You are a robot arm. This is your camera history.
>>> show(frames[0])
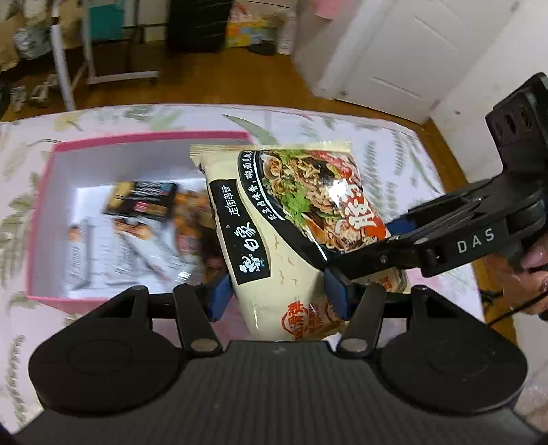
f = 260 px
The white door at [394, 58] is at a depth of 117.0 cm.
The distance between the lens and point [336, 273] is 13.4 cm.
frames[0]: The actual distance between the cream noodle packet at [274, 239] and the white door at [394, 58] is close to 151.6 cm.
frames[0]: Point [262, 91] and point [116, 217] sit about 117.2 cm from each other.
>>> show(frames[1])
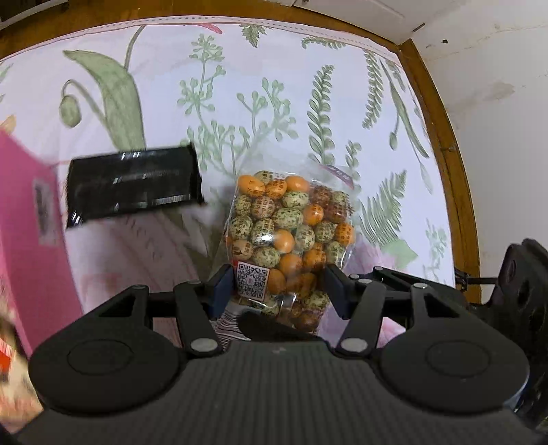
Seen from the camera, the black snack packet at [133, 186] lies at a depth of 18.6 cm.
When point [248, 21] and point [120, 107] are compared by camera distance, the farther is point [248, 21].
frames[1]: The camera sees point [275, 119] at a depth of 27.0 cm.
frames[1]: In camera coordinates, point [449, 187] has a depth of 127.1 cm.
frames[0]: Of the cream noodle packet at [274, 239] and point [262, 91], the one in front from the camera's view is the cream noodle packet at [274, 239].
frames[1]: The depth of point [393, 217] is 32.3 cm.
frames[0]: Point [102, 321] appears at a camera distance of 6.0 cm.
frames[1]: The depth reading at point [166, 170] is 20.1 cm.
